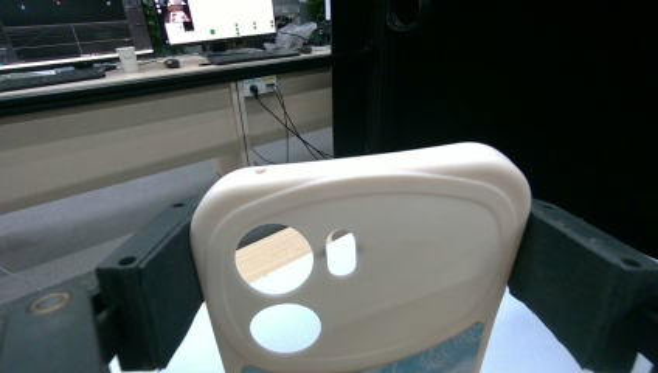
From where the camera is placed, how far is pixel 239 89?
1.559 metres

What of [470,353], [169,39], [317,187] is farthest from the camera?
[169,39]

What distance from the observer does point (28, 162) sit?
124.6 cm

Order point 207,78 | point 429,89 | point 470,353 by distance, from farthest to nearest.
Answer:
point 429,89
point 207,78
point 470,353

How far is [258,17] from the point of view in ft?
6.022

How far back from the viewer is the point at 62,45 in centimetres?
145.2

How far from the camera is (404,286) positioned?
0.086 metres

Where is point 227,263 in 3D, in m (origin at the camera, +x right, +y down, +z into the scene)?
(-0.024, 0.018, 0.080)

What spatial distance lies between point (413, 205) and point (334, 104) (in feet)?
4.646

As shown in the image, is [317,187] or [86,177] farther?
[86,177]

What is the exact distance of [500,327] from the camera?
355mm

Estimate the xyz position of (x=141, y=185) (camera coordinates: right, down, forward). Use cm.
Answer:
(-119.2, -0.8, 214.4)

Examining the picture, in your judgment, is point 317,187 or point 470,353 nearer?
point 317,187

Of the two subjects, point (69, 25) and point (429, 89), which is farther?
point (69, 25)

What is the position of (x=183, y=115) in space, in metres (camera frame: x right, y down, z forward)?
(-0.642, -0.317, 1.493)

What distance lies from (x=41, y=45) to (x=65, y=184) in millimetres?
608

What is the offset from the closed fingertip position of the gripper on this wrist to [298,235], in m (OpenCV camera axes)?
(-0.057, 0.070, 0.429)

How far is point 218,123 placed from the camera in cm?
159.5

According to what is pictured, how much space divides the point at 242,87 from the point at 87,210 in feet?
3.890

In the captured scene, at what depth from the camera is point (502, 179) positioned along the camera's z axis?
0.078 m

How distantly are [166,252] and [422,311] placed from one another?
2.56 inches

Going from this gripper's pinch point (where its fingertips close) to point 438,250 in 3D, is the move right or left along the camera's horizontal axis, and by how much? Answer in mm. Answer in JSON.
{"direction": "right", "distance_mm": 18}

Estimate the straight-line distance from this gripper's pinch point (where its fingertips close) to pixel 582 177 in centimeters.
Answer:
109.6

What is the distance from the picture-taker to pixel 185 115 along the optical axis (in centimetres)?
149.6

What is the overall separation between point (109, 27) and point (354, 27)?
112.2 centimetres

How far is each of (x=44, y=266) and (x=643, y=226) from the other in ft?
7.218

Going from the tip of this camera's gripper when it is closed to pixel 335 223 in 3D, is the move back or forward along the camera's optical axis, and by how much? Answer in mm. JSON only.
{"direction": "back", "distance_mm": 35}
